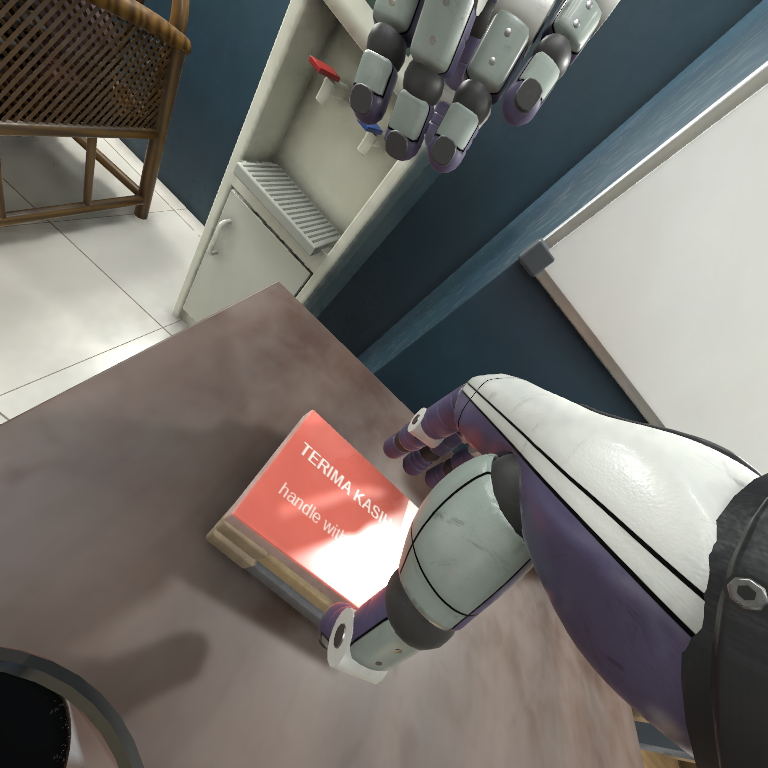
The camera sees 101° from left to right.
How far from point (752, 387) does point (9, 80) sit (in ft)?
4.337

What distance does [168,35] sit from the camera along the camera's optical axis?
717 millimetres

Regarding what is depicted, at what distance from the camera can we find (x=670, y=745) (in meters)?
0.728

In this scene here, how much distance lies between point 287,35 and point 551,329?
25.07 inches

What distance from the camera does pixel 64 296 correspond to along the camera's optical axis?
2.679 ft

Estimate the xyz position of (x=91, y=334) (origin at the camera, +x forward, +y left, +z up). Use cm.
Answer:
(81.5, 76.5, 12.9)

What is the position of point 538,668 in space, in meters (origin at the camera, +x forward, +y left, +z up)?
(0.258, -0.128, -0.235)

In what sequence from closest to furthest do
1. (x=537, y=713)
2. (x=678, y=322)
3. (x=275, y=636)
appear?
(x=275, y=636) → (x=537, y=713) → (x=678, y=322)

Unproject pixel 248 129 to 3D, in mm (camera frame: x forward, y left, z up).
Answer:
(610, 265, 498)

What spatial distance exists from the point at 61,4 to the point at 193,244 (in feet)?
2.133

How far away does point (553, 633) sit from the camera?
0.292 m

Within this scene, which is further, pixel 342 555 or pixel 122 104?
pixel 122 104

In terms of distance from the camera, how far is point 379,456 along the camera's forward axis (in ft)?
0.837

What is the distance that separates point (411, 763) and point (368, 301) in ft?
3.701

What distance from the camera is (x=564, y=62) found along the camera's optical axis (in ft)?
0.324

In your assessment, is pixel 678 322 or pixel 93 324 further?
pixel 93 324

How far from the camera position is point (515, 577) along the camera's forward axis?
0.075 metres

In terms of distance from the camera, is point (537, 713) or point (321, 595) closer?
point (321, 595)

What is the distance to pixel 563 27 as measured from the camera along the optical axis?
96 mm

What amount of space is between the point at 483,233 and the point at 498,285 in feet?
2.051

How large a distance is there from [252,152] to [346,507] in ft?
2.557

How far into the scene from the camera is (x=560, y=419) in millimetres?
75

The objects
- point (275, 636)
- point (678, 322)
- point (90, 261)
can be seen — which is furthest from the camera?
point (90, 261)
